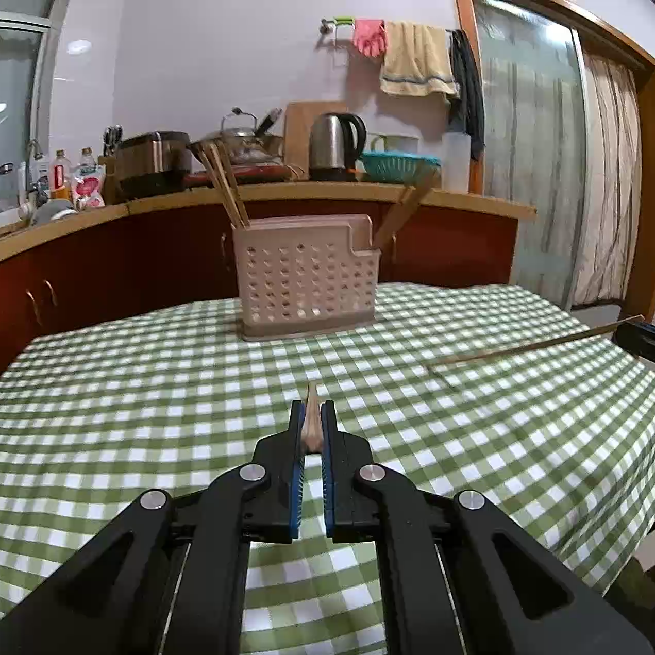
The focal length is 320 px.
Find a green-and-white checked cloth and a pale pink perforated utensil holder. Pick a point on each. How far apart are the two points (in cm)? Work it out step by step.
Green-and-white checked cloth: at (572, 436), depth ≈ 22.3 cm
Pale pink perforated utensil holder: at (306, 273), depth ≈ 37.8 cm
Offset in the image plane ≈ 31.5 cm
Depth offset = 37.8 - 22.3 = 15.5 cm
Total distance = √(offset in the image plane² + depth offset²) = √(31.5² + 15.5²) = 35.1 cm
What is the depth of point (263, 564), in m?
0.154
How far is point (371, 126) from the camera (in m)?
1.072
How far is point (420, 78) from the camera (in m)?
0.875
